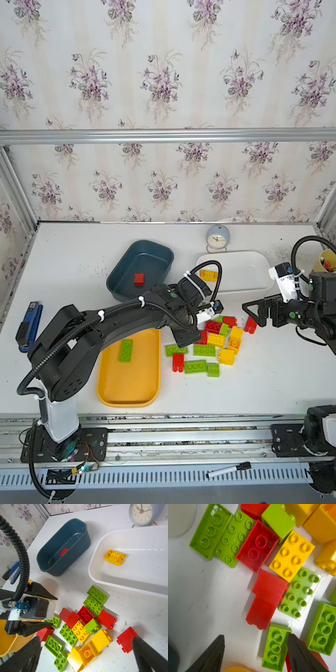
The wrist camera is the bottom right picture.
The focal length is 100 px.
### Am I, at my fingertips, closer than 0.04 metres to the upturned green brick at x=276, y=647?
No

